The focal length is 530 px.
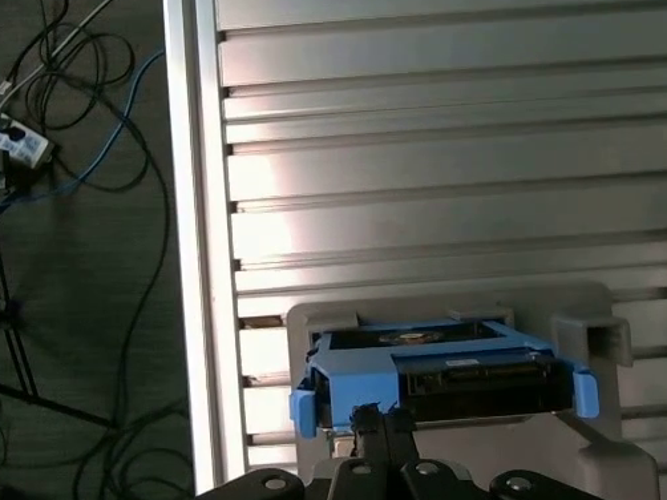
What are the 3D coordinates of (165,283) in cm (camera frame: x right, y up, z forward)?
(-38.1, -7.6, 120.0)

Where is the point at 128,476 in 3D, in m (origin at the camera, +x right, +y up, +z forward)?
(-0.469, -0.517, 1.208)

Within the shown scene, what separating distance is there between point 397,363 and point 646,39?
0.301 metres

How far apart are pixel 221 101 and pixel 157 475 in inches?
43.06

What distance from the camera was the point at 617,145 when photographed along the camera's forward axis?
35.4 cm

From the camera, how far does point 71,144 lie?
1.204m

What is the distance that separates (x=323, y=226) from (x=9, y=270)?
3.668ft

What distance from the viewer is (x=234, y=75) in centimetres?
36.2

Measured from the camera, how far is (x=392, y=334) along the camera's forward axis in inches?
11.93

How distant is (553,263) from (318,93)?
19.9 centimetres

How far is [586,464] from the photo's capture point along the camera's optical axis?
21.5 centimetres

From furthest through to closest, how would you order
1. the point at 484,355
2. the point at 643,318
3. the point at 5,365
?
the point at 5,365 > the point at 643,318 > the point at 484,355

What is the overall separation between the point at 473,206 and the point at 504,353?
150 mm

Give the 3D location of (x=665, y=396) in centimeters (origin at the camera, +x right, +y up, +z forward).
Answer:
(22.6, -10.0, 35.2)

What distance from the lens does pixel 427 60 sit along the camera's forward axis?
35.8 centimetres

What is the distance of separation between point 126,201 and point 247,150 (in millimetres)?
932

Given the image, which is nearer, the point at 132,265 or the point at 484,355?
the point at 484,355

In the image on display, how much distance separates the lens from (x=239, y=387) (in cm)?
36.2

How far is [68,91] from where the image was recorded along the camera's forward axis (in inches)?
47.45

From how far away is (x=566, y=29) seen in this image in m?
0.355

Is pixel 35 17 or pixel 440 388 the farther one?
pixel 35 17

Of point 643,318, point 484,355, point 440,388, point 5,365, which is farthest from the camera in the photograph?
point 5,365

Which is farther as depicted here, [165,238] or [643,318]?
[165,238]
